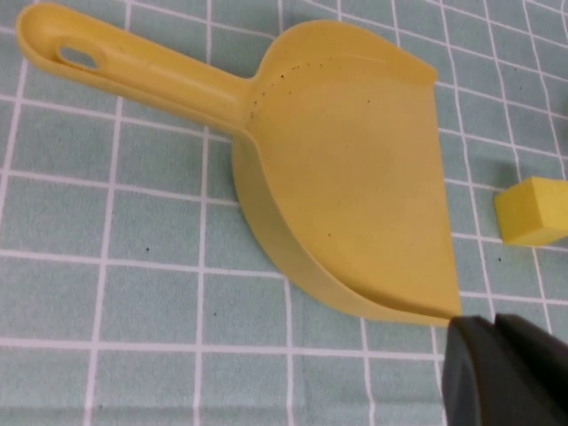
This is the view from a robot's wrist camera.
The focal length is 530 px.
Poking the handle so it moves away from the image's vertical centre line: right or left side?
right
Is the handle neither left of the centre nor in the exact middle of the photo?
no
Sweeping a ruler's edge top-to-bottom across the picture, which object does it meet first, the handle or the dustpan?
the handle
If the image is revealed gradually from the bottom up, which of the dustpan or the handle appears first?
the dustpan
